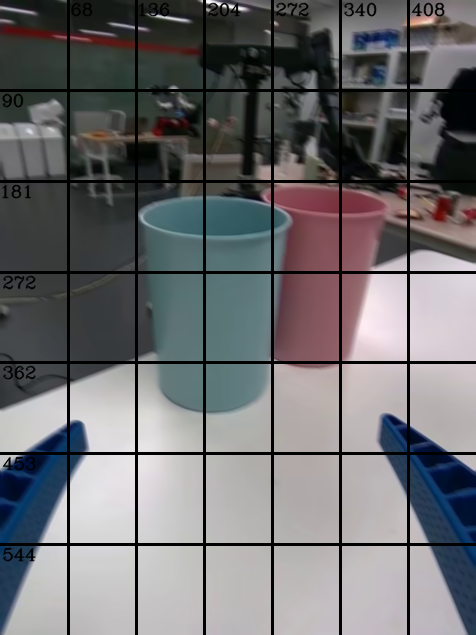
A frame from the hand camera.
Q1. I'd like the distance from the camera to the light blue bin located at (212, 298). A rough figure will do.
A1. 0.4 m

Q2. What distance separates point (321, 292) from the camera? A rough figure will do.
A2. 0.5 m

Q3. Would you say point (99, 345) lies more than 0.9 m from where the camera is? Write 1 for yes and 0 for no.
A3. 1

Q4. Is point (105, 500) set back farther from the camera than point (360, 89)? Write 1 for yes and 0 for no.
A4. 0

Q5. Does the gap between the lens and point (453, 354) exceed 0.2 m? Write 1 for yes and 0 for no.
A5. 1

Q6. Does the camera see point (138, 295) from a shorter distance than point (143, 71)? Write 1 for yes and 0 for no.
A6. 1

